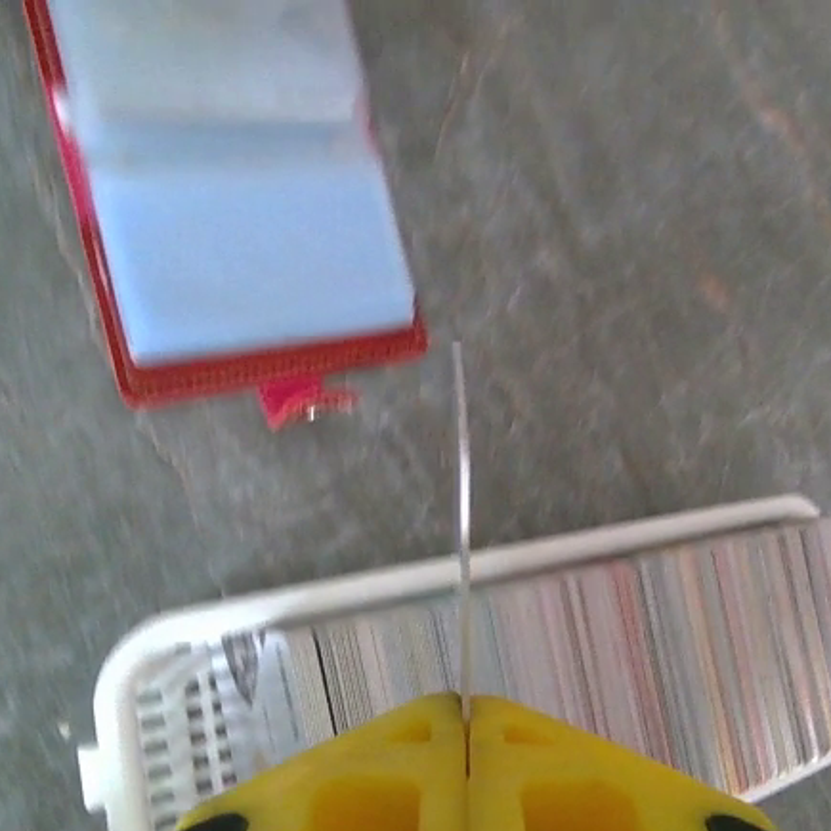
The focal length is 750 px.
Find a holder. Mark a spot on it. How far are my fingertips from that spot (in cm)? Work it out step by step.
Where the fingertips would meet: pixel (476, 733), depth: about 9.3 cm
Holder: pixel (218, 211), depth: about 23.9 cm
Forward = object depth - fingertip depth = 23.9 - 9.3 = 14.6 cm
Right of the fingertips: about -8.3 cm
Down from the fingertips: about -11.3 cm
Distance = sqrt(forward^2 + right^2 + down^2) = sqrt(14.6^2 + (-8.3)^2 + (-11.3)^2) = 20.2 cm
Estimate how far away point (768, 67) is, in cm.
38.8
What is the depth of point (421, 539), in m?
0.268
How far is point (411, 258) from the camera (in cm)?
28.0
